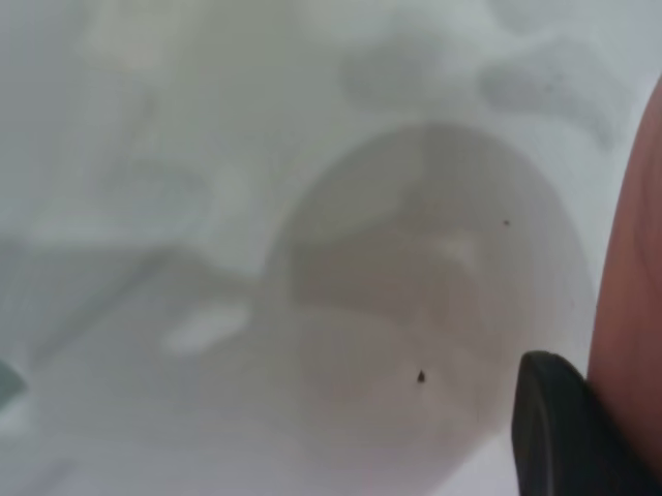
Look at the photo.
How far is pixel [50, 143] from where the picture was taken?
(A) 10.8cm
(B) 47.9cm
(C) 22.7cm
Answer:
C
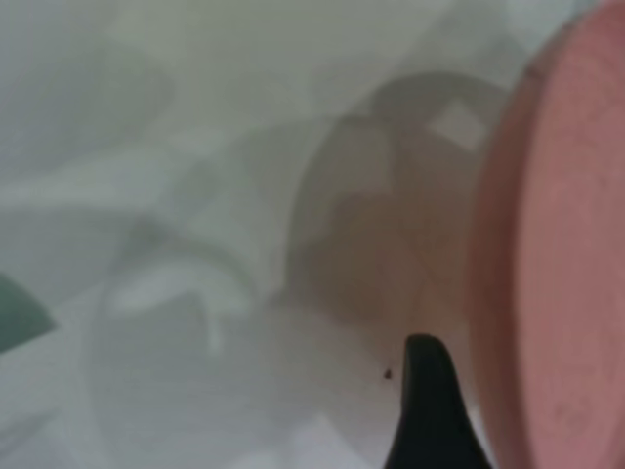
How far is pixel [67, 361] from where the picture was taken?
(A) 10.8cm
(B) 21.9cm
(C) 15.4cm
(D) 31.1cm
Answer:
B
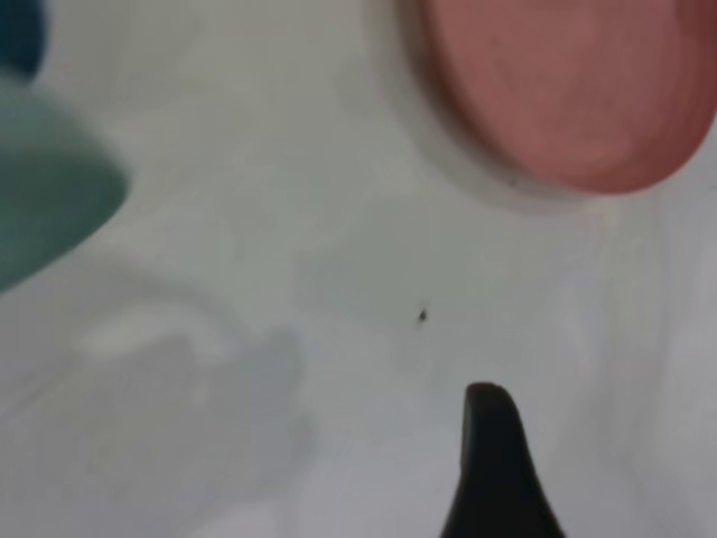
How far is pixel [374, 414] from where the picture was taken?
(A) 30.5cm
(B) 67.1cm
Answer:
A
